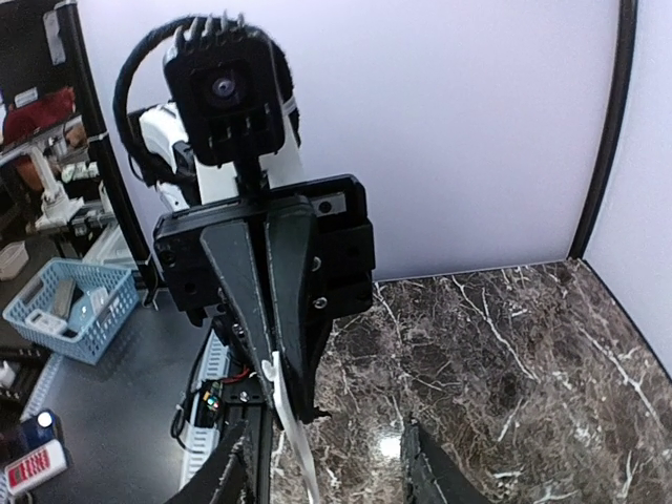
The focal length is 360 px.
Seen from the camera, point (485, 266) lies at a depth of 76.9cm.
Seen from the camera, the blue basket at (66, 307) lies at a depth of 65.5cm.
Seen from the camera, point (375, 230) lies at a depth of 70.1cm.
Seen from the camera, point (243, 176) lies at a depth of 15.9cm.
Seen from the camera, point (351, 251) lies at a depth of 17.6cm.
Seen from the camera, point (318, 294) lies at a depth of 16.3cm.
